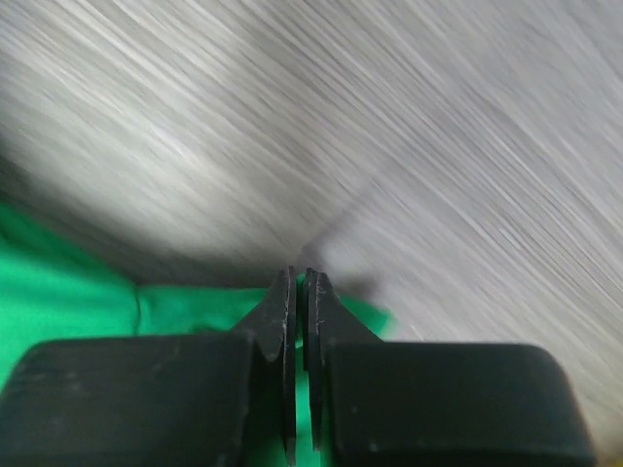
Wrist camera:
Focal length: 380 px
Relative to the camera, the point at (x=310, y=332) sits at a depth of 86 millimetres.
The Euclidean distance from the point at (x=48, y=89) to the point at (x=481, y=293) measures 194 millimetres.
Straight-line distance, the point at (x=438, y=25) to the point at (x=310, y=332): 108 millimetres.
